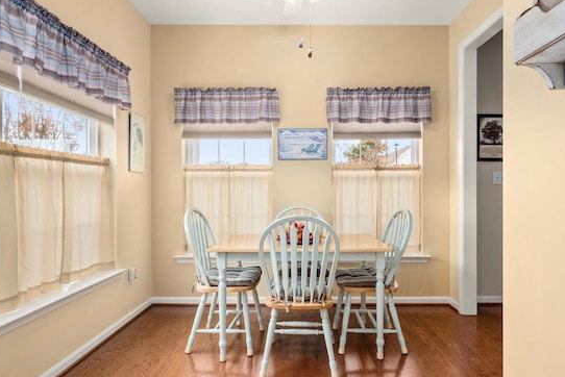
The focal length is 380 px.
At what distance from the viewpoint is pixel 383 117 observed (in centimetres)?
368

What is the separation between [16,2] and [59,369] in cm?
206

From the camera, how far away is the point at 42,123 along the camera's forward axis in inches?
93.2

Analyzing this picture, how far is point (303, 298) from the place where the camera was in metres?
2.32

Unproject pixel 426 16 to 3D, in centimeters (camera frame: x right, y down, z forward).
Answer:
(137, -163, 356)

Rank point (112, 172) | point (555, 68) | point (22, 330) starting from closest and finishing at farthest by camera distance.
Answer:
point (555, 68) → point (22, 330) → point (112, 172)

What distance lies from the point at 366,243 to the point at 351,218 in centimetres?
104

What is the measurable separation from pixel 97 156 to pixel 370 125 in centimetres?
243

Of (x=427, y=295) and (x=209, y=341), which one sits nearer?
(x=209, y=341)

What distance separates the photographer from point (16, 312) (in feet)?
6.72

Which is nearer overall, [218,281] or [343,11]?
[218,281]

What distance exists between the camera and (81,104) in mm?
2708

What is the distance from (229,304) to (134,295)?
2.92 feet

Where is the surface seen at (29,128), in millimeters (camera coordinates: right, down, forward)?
(-1435, -341, 2249)

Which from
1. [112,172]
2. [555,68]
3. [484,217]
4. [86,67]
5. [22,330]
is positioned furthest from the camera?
[484,217]

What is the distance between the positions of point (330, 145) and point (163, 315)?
225cm

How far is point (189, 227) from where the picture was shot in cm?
264

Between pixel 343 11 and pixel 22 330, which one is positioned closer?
pixel 22 330

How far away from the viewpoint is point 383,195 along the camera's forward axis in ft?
12.4

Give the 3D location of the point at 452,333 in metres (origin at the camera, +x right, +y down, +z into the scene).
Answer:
(1.35, 1.15, 2.95)

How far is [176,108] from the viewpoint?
12.4ft

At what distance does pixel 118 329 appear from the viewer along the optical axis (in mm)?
3121

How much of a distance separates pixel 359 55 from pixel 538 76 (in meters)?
2.71
